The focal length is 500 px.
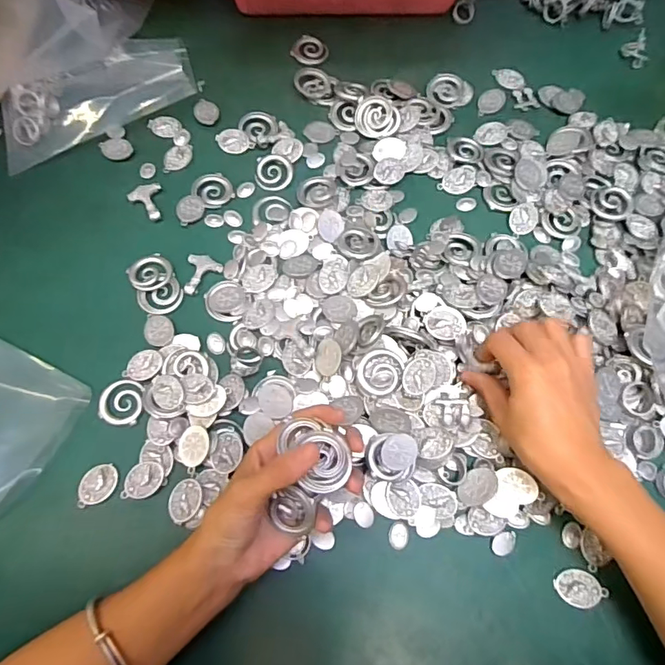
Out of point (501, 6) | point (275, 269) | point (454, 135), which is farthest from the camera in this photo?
point (501, 6)

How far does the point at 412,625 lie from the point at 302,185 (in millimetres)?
387

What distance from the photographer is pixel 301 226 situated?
1.541ft

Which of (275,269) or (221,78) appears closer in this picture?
(275,269)

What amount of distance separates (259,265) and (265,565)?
9.82 inches

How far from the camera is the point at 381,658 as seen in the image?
349 millimetres

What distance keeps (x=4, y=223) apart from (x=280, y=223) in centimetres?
26.1

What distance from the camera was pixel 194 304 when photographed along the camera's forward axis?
1.430 feet

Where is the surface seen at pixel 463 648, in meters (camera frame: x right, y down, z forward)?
(0.093, 0.224, 0.352)

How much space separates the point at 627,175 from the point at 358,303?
31.1 centimetres

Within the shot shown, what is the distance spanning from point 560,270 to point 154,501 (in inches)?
15.57

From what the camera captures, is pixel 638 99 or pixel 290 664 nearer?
pixel 290 664

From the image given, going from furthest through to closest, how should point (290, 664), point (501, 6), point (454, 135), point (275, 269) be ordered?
point (501, 6), point (454, 135), point (275, 269), point (290, 664)

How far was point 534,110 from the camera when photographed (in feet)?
1.773

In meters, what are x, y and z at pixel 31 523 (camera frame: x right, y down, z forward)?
(-0.223, 0.141, 0.355)

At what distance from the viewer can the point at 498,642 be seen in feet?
1.160

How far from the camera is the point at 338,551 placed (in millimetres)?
372

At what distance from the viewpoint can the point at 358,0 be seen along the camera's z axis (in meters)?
0.571

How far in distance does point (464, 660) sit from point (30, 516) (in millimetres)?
330

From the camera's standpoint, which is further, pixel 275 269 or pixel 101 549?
pixel 275 269

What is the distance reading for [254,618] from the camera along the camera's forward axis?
1.136 ft

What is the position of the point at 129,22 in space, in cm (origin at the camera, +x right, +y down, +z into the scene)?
(-22.1, -33.6, 53.6)

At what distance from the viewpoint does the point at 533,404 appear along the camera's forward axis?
340 mm
